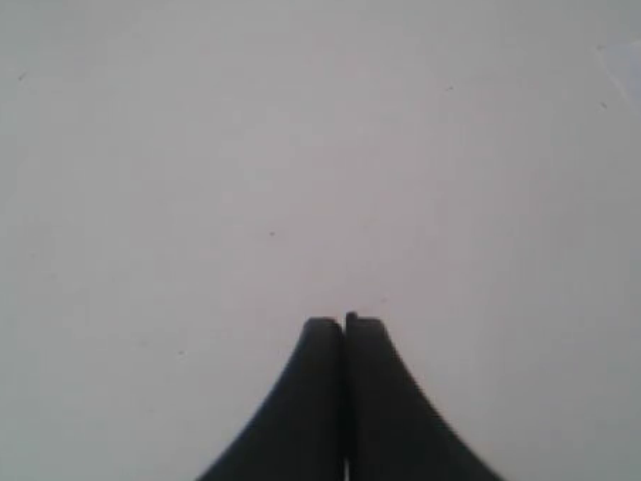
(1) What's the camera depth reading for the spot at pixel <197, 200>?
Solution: It's about 35.6cm away.
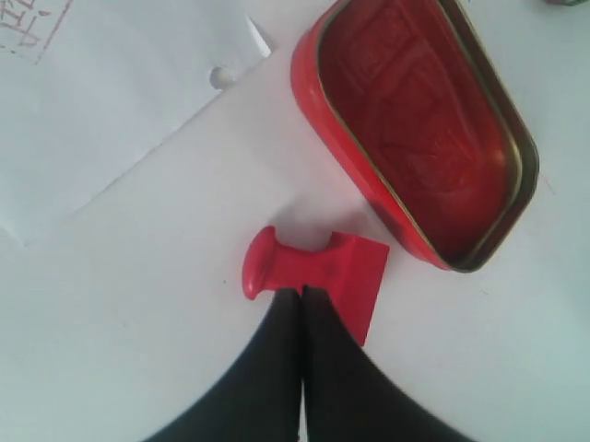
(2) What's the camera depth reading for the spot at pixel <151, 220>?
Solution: It's about 16.3cm away.
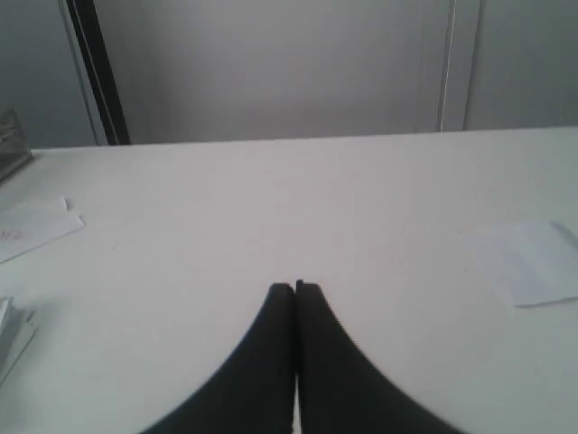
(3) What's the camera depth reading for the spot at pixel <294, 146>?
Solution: It's about 73.1cm away.
